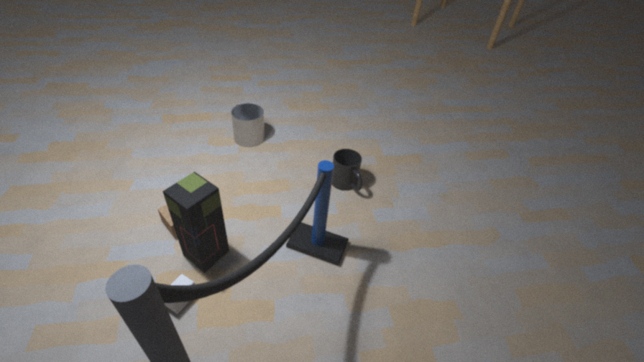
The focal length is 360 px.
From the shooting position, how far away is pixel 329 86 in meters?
1.296

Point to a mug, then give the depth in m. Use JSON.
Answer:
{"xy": [346, 173], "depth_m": 0.876}

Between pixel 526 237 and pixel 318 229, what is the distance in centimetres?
49.9

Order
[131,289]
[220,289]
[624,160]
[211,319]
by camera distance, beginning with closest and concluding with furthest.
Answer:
[131,289]
[220,289]
[211,319]
[624,160]

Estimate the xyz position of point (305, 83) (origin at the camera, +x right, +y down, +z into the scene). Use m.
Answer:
(-0.058, -0.347, 1.299)

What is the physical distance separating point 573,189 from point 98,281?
3.778 feet

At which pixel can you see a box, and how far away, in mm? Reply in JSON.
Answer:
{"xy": [198, 220], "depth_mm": 626}

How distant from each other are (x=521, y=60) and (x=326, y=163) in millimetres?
1369

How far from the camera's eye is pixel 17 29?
1445 mm

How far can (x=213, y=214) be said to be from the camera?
0.654 m

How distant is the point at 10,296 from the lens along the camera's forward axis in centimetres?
65.6

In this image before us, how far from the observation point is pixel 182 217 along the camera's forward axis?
624mm

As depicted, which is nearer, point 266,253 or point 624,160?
point 266,253

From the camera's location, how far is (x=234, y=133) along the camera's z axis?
1.003m

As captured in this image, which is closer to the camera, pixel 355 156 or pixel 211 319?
pixel 211 319

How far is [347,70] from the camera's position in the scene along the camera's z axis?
1.395m

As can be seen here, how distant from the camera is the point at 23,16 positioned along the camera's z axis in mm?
1538

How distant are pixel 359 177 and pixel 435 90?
65.6 centimetres

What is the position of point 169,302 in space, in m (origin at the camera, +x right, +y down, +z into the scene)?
(-0.108, 0.086, 0.259)
